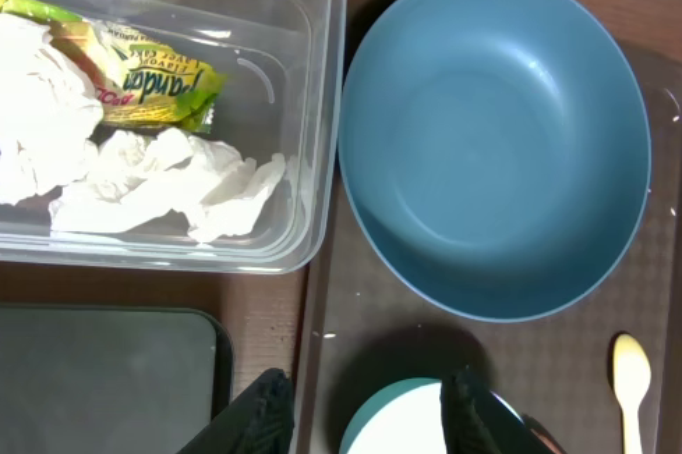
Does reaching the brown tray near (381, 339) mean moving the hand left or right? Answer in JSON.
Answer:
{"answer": "right"}
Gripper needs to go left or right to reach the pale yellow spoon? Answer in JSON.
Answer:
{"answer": "right"}
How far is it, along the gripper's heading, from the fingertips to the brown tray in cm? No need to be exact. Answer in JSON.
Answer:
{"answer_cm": 16}
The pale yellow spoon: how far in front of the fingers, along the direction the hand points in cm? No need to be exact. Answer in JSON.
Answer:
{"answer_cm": 18}
